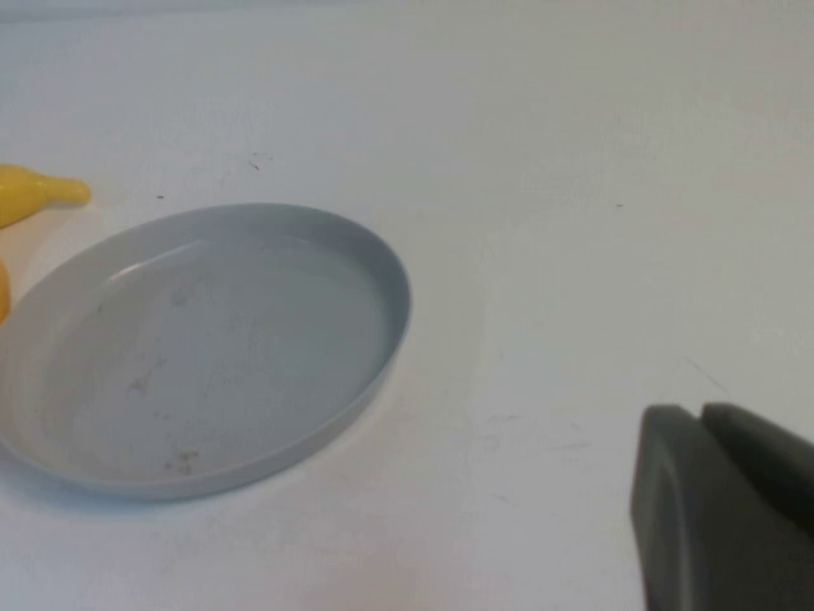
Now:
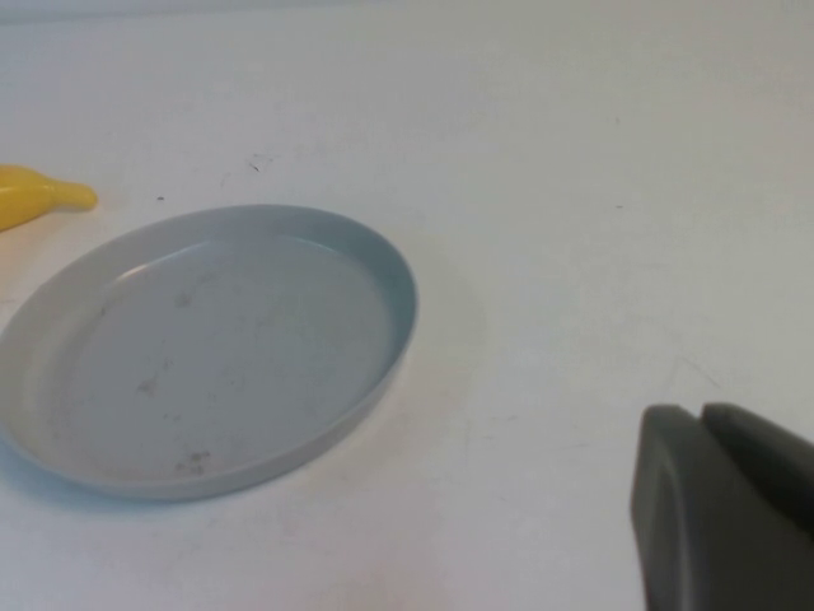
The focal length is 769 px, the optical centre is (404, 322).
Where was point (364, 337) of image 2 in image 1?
[357, 338]
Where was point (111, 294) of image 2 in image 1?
[105, 292]
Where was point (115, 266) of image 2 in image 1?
[109, 264]
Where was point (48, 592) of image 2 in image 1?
[35, 591]
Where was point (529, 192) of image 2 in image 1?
[527, 193]
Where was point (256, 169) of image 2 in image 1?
[253, 168]
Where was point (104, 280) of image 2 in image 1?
[99, 278]
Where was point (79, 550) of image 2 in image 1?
[66, 549]
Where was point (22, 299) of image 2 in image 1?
[16, 297]
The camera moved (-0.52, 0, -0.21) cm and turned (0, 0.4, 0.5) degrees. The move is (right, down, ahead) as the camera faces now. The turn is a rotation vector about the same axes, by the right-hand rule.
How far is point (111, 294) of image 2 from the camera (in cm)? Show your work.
Same point in image 1: (105, 292)
Lens distortion: small
With the camera's turn undone = (105, 292) rotated by (0, -0.4, -0.5) degrees = (99, 295)
Parallax in x = 99 - 111 = -12 px
Pixels from centre = 99 - 404 = -305 px
Depth = (focal length * move right - pixels from centre * move ahead) / parallax = (769 * (-0.52) - (-305) * (-0.21)) / (-12) = (-399.88 - 64.05) / (-12) = -463.93 / (-12) = 38.7 cm
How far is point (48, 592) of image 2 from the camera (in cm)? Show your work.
Same point in image 1: (35, 591)
Lens distortion: small
With the camera's turn undone = (35, 591) rotated by (0, -0.4, -0.5) degrees = (31, 595)
Parallax in x = 31 - 48 = -17 px
Pixels from centre = 31 - 404 = -373 px
Depth = (focal length * move right - pixels from centre * move ahead) / parallax = (769 * (-0.52) - (-373) * (-0.21)) / (-17) = (-399.88 - 78.33) / (-17) = -478.21 / (-17) = 28.1 cm
